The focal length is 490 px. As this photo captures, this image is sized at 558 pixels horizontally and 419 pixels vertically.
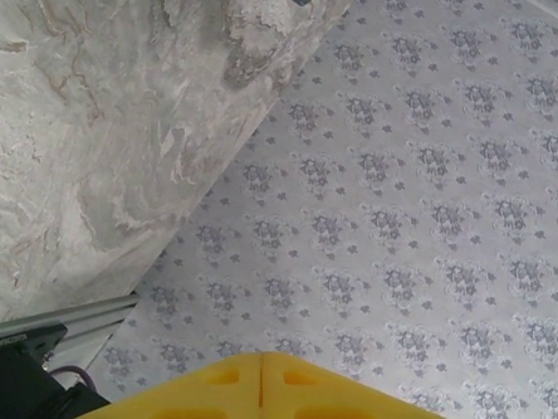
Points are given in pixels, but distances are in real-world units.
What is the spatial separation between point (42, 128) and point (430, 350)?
61.1cm

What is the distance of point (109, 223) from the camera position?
0.463 m

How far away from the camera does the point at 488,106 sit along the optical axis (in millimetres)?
736

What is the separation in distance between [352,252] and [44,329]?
1.408 ft

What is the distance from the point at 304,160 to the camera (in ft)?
2.460

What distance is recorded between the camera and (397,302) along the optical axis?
0.725 meters

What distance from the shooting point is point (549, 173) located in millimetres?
722

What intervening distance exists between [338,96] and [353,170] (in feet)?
0.383

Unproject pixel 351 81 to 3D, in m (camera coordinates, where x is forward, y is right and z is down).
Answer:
(0.755, 0.110, -0.196)

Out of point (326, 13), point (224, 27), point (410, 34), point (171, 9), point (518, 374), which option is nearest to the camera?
point (171, 9)

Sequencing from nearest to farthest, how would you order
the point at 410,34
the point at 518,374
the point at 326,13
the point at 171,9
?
the point at 171,9 → the point at 326,13 → the point at 518,374 → the point at 410,34

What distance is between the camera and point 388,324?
72.3 cm

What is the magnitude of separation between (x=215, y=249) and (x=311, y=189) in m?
0.171

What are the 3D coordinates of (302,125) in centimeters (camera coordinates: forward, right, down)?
(75.4, 3.5, -12.9)

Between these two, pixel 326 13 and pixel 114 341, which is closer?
pixel 326 13

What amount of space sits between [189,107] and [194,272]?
360mm

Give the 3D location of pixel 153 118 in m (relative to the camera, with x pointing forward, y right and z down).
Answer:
(0.400, -0.104, -0.075)

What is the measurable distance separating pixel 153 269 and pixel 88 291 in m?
0.218

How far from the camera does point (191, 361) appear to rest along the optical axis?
739 mm

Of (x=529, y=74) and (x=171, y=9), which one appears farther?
(x=529, y=74)

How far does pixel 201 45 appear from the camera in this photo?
1.271ft

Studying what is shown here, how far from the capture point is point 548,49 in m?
0.734

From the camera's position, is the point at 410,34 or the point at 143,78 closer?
the point at 143,78
